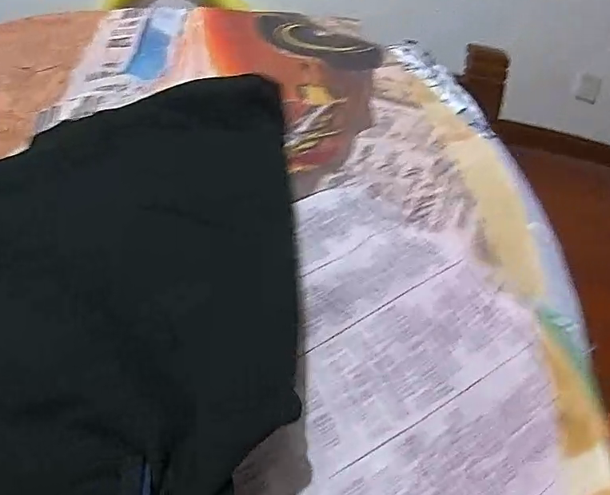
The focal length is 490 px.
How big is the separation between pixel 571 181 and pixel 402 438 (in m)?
1.531

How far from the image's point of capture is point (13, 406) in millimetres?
135

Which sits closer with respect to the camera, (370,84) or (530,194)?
(530,194)

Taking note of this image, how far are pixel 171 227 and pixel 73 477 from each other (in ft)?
0.351

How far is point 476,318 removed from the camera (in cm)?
18.6

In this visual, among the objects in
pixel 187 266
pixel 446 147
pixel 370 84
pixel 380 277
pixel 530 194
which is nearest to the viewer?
pixel 187 266

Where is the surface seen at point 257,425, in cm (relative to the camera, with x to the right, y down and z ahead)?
(-1.2, 4.7, 12.5)

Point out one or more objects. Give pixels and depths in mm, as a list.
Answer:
- printed bedspread (424, 382): 165 mm
- black garment (25, 319): 161 mm

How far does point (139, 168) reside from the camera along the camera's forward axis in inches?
8.96

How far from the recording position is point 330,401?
159 mm

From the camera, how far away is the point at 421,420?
0.508ft

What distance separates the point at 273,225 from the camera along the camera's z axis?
0.673ft

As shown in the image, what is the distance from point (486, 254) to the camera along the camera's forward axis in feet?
0.744

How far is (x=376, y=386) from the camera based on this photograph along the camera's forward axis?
16.4cm

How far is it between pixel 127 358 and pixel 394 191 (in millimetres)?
183

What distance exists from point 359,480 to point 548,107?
5.278 ft

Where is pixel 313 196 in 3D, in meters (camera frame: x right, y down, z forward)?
(0.005, -0.027, 0.267)

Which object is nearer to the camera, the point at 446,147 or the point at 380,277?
the point at 380,277
